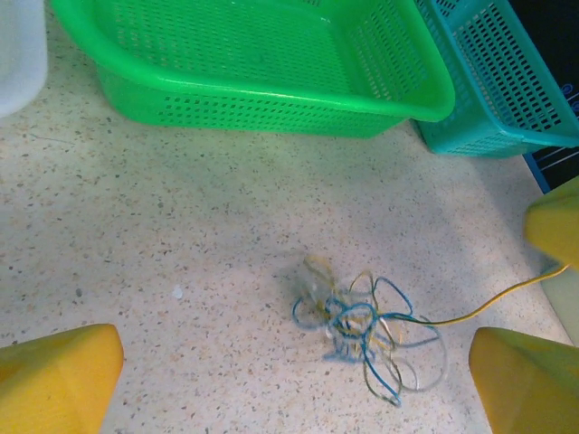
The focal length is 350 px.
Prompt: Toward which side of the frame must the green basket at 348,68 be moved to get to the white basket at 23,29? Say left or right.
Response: left

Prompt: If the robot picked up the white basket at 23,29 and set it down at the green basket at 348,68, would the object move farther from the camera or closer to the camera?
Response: farther

